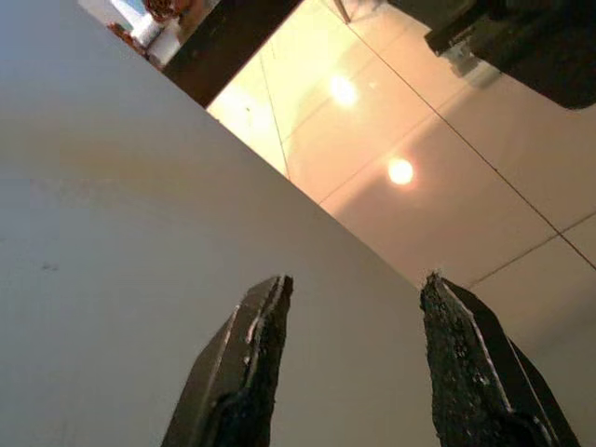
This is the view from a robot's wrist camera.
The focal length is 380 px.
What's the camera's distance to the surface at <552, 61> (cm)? 88.0
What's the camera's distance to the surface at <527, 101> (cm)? 90.3
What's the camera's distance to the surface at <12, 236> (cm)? 17.4
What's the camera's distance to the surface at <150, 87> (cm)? 37.0
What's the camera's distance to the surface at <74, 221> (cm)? 20.8
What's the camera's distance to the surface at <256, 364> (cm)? 7.8
